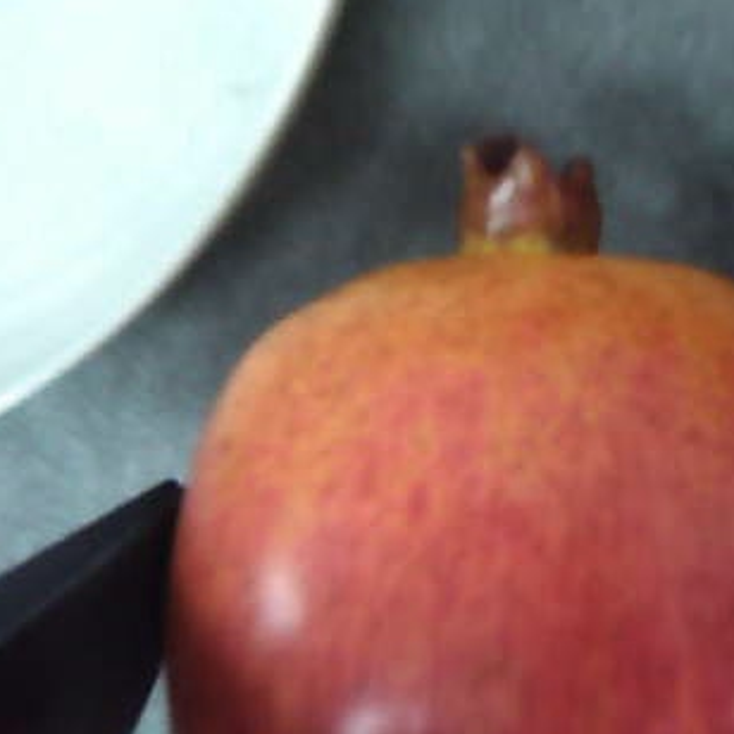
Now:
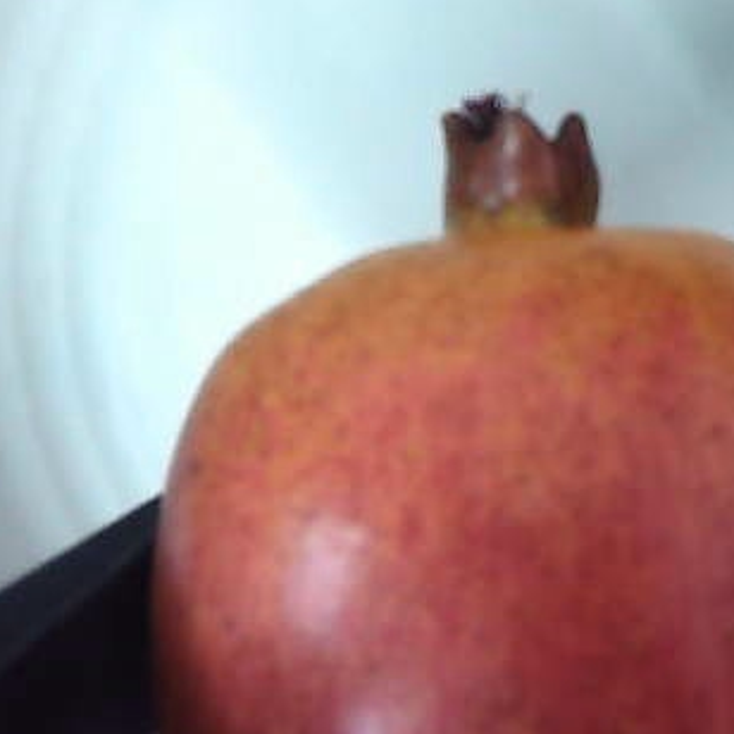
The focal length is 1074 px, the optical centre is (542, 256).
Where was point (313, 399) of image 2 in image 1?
moved
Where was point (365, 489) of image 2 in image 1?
moved
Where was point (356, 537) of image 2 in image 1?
moved
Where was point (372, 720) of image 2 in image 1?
moved
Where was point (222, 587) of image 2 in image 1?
moved
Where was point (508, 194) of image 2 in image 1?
moved
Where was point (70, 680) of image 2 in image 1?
on the gripper
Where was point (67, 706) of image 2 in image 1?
on the gripper
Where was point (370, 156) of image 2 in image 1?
out of view
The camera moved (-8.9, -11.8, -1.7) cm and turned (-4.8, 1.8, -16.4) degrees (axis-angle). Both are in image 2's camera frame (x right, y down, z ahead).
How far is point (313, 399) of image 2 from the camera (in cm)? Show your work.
Same point in image 1: it moved, so can't triangulate
Estimated depth ~ 8.9 cm
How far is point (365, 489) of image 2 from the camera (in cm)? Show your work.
Same point in image 1: it moved, so can't triangulate
Estimated depth ~ 8.3 cm
